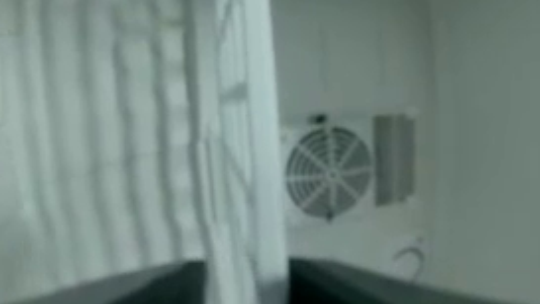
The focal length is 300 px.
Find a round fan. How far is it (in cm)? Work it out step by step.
Pixel: (319, 174)
Edges: (296, 208), (358, 134)
Apparent size = √((358 − 296)² + (208 − 134)²) = 97 px
Real size ≈ 8.5 cm
Depth = focal length × real size ÷ apparent size = 300 × 8.5 ÷ 97 = 26.3 cm
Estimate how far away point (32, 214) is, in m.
0.182
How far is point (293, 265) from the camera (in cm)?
8.6
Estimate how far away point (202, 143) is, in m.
0.238
